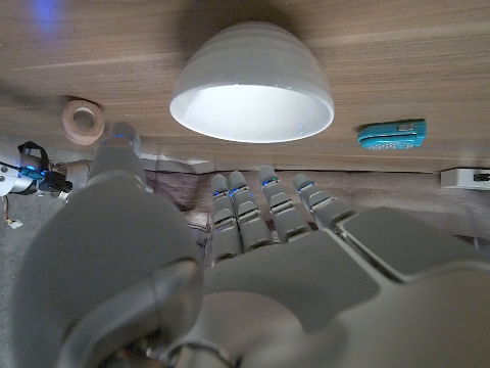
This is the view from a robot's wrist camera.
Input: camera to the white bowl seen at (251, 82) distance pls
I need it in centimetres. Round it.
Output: about 14cm
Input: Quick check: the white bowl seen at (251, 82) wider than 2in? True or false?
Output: true
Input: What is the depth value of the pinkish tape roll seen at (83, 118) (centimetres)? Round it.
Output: about 38cm
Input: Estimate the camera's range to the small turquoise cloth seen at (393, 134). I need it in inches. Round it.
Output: about 13in
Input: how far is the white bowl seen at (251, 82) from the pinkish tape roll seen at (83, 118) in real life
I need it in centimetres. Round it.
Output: about 36cm
